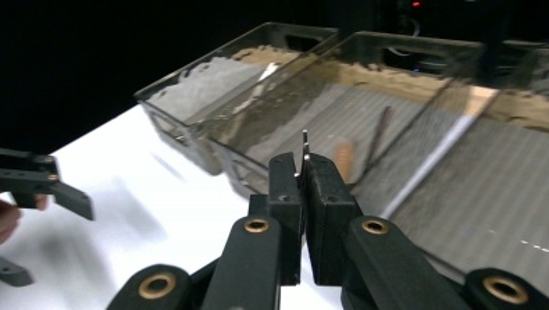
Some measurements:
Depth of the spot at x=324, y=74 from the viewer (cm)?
About 39.0cm.
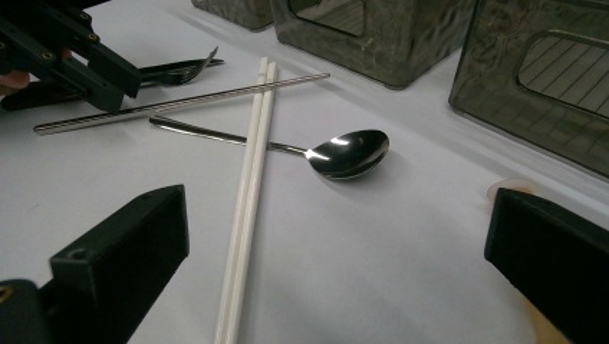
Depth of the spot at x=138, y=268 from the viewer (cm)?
About 6.6cm.
